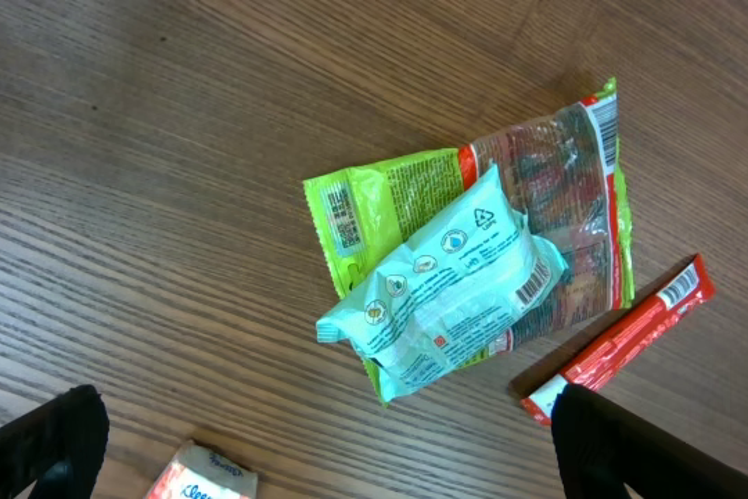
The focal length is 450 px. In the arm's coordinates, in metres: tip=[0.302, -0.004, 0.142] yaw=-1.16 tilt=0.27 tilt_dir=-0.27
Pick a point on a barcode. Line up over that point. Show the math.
Barcode: pixel (683, 284)
Going straight down, the gripper lands at: (282, 241)
Offset right in the picture: about 0.263 m
Offset up in the picture: about -0.035 m
Picture right, in the arm's axes = (cos(yaw), sin(yaw)) = (cos(-1.16), sin(-1.16)) = (0.399, -0.917)
Picture up, in the arm's axes = (-sin(yaw), cos(yaw)) = (0.917, 0.399)
Move = offset right * picture right + offset up * picture up = 0.263 * (0.399, -0.917) + (-0.035) * (0.917, 0.399) = (0.073, -0.255) m
New position = tip + move = (0.302, -0.004) + (0.073, -0.255) = (0.375, -0.259) m
Distance to move = sqrt(0.073^2 + (-0.255)^2) = 0.265 m
Lined up to begin with (within 0.02 m)? 0.265 >= 0.02, so no
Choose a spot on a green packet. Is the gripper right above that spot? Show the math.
Green packet: pixel (373, 201)
Going straight down, the gripper lands at: (282, 241)
Offset right in the picture: about 0.046 m
Offset up in the picture: about 0.023 m
Picture right, in the arm's axes = (cos(yaw), sin(yaw)) = (cos(-1.16), sin(-1.16)) = (0.399, -0.917)
Picture up, in the arm's axes = (-sin(yaw), cos(yaw)) = (0.917, 0.399)
Move = offset right * picture right + offset up * picture up = 0.046 * (0.399, -0.917) + 0.023 * (0.917, 0.399) = (0.039, -0.033) m
New position = tip + move = (0.302, -0.004) + (0.039, -0.033) = (0.341, -0.037) m
Distance to move = sqrt(0.039^2 + (-0.033)^2) = 0.051 m
Lined up (within 0.02 m)? 0.051 >= 0.02, so no
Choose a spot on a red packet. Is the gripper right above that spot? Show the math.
Red packet: pixel (597, 365)
Going straight down, the gripper lands at: (282, 241)
Offset right in the picture: about 0.202 m
Offset up in the picture: about -0.085 m
Picture right, in the arm's axes = (cos(yaw), sin(yaw)) = (cos(-1.16), sin(-1.16)) = (0.399, -0.917)
Picture up, in the arm's axes = (-sin(yaw), cos(yaw)) = (0.917, 0.399)
Move = offset right * picture right + offset up * picture up = 0.202 * (0.399, -0.917) + (-0.085) * (0.917, 0.399) = (0.003, -0.219) m
New position = tip + move = (0.302, -0.004) + (0.003, -0.219) = (0.305, -0.223) m
Distance to move = sqrt(0.003^2 + (-0.219)^2) = 0.219 m
Lined up (within 0.02 m)? 0.219 >= 0.02, so no
